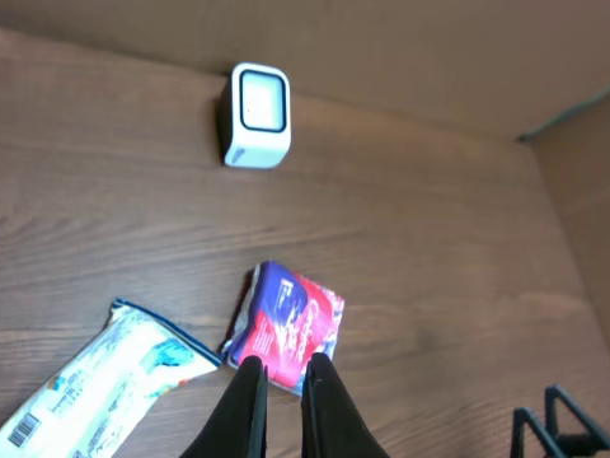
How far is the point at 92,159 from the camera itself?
0.493m

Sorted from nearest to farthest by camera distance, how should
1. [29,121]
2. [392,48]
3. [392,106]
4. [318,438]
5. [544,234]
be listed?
[318,438] → [29,121] → [392,48] → [392,106] → [544,234]

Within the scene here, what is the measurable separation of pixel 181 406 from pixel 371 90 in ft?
1.956

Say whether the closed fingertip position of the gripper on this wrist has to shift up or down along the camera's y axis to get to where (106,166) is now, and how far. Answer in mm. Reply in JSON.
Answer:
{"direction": "up", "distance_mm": 113}

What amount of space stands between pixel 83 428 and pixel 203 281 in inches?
8.03

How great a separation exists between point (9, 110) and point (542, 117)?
3.276 ft

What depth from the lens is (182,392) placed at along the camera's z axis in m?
0.457

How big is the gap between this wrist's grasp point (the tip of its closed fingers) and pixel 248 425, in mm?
32

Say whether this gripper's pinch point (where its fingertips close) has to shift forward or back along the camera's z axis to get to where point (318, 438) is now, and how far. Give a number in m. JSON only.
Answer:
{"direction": "back", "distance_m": 0.028}

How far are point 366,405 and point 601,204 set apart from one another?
2.404 feet

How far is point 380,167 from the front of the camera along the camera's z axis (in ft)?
2.482

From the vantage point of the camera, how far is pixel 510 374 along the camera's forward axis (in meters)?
0.739

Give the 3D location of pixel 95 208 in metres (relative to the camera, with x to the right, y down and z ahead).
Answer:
(-0.250, -0.025, 0.476)

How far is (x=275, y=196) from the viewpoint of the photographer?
61.5cm

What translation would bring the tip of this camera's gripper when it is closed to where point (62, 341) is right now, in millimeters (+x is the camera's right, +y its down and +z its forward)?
(-246, 84, 318)

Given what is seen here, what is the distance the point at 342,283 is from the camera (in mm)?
624

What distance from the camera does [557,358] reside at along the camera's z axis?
825 millimetres

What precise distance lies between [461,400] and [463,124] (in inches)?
22.09

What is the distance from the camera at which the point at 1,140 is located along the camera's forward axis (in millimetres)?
447

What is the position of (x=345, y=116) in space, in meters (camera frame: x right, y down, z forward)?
(0.071, -0.204, 0.755)

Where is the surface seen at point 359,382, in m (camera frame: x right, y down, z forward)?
(0.074, 0.214, 0.580)

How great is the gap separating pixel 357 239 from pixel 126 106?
15.51 inches

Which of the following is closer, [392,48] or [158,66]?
[158,66]

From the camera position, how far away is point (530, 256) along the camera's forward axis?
35.35 inches

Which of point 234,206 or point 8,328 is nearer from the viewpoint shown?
point 8,328

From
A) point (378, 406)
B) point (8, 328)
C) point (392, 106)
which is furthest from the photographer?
point (392, 106)

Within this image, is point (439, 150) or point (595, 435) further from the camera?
point (439, 150)
